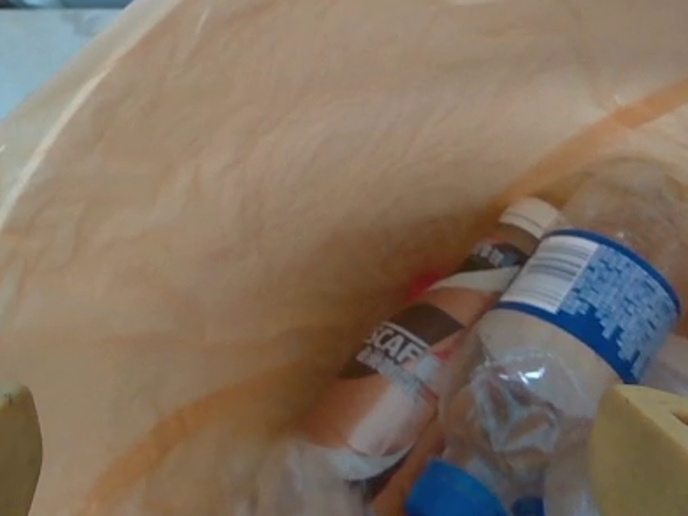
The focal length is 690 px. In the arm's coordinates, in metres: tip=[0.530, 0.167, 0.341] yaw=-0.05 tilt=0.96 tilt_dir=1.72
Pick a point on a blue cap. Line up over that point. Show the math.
Blue cap: pixel (457, 508)
Going straight down, the gripper lands at: (439, 476)
Gap right in the image ≈ 0.005 m
Gap up in the image ≈ -0.009 m
Image right, in the arm's axes = (cos(yaw), sin(yaw)) = (cos(-0.05), sin(-0.05)) = (0.999, -0.050)
Image up, in the arm's axes = (-sin(yaw), cos(yaw)) = (0.050, 0.999)
Move = gap right × image right + gap up × image up = 0.005 × (0.999, -0.050) + (-0.009) × (0.050, 0.999) = (0.005, -0.009) m
Goal = tip + move = (0.530, 0.167) + (0.005, -0.009) = (0.535, 0.158) m
Length of the move = √(0.005² + (-0.009)²) = 0.010 m
Already lined up (within 0.02 m)? 0.010 < 0.02, so yes
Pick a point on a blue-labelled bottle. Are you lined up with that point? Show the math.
Blue-labelled bottle: pixel (578, 316)
Going straight down, the gripper lands at: (439, 476)
Gap right in the image ≈ 0.050 m
Gap up in the image ≈ 0.050 m
Image right, in the arm's axes = (cos(yaw), sin(yaw)) = (cos(-0.05), sin(-0.05)) = (0.999, -0.050)
Image up, in the arm's axes = (-sin(yaw), cos(yaw)) = (0.050, 0.999)
Move = gap right × image right + gap up × image up = 0.050 × (0.999, -0.050) + 0.050 × (0.050, 0.999) = (0.052, 0.047) m
Goal = tip + move = (0.530, 0.167) + (0.052, 0.047) = (0.582, 0.214) m
Length of the move = √(0.052² + 0.047²) = 0.070 m
Lined up (within 0.02 m)? 0.070 ≥ 0.02, so no
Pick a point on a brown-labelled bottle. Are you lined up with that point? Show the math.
Brown-labelled bottle: pixel (429, 350)
Going straight down, the gripper lands at: (439, 476)
Gap right in the image ≈ -0.004 m
Gap up in the image ≈ 0.049 m
Image right, in the arm's axes = (cos(yaw), sin(yaw)) = (cos(-0.05), sin(-0.05)) = (0.999, -0.050)
Image up, in the arm's axes = (-sin(yaw), cos(yaw)) = (0.050, 0.999)
Move = gap right × image right + gap up × image up = -0.004 × (0.999, -0.050) + 0.049 × (0.050, 0.999) = (-0.002, 0.049) m
Goal = tip + move = (0.530, 0.167) + (-0.002, 0.049) = (0.528, 0.216) m
Length of the move = √((-0.002)² + 0.049²) = 0.049 m
Lined up (within 0.02 m)? 0.049 ≥ 0.02, so no
